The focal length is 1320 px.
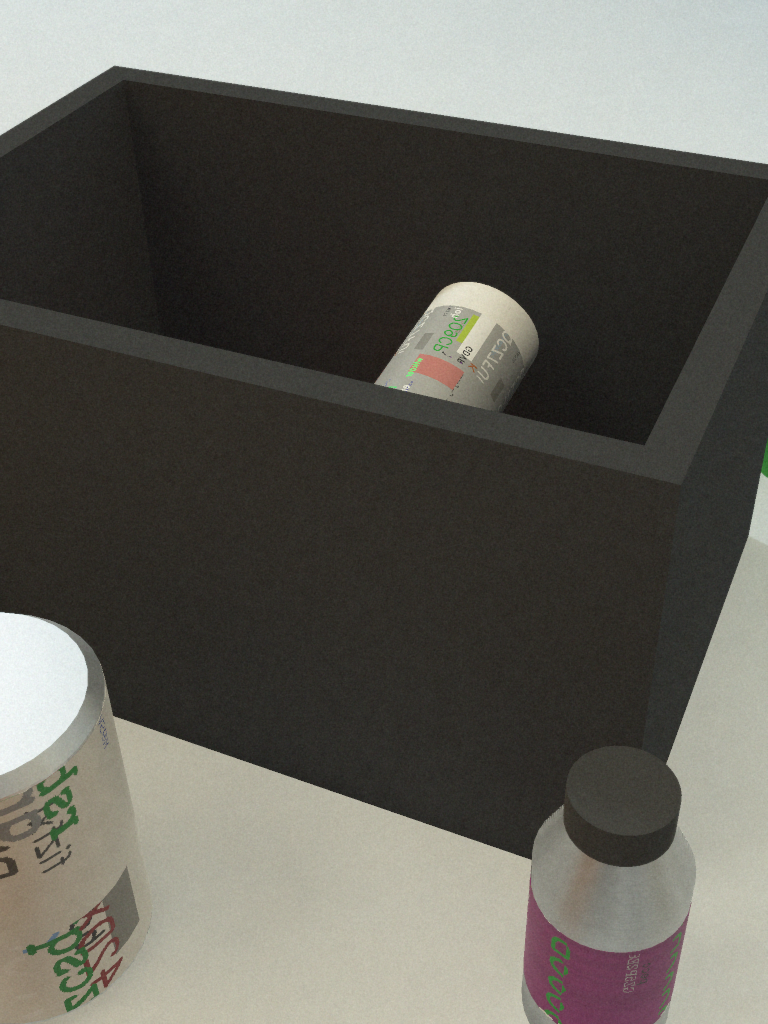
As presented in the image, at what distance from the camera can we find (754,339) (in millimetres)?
409

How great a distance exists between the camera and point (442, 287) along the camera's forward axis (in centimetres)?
55.5

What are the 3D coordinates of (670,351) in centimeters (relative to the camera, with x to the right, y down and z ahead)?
(11.5, -6.4, 52.8)

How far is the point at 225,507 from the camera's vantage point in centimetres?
40.9

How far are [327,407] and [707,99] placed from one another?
709 mm

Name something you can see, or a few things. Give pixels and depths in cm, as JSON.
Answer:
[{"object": "bottle", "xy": [608, 895], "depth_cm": 34.7}]

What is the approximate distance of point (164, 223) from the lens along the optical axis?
59.7cm

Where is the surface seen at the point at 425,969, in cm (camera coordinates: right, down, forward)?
(1.3, 14.5, 41.8)

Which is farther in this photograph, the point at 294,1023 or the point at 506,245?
the point at 506,245

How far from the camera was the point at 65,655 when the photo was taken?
14.78 inches

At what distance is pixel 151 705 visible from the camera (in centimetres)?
49.0

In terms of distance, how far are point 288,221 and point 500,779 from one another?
0.265 m

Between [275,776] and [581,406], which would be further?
[581,406]

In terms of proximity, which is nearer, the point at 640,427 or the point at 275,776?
the point at 275,776

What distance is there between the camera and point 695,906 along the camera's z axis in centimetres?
43.4

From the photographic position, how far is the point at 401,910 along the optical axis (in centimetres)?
43.5

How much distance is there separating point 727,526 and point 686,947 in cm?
14.7

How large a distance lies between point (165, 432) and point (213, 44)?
776 millimetres
